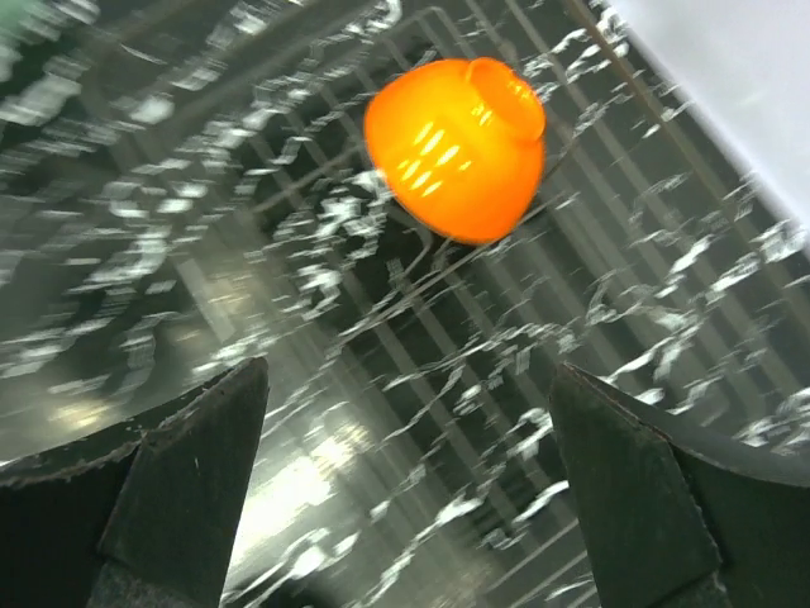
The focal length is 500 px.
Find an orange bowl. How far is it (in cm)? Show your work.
Pixel: (453, 129)
Endpoints: (415, 70), (517, 223)
Apparent span = √((517 - 415)² + (223 - 70)²) = 184 px
True span ≈ 10.6 cm
Distance = focal length · true span / apparent span = 500 · 10.6 / 184 = 28.8 cm
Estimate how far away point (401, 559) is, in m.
0.348
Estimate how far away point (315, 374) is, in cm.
35.6
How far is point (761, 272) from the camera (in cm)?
38.5
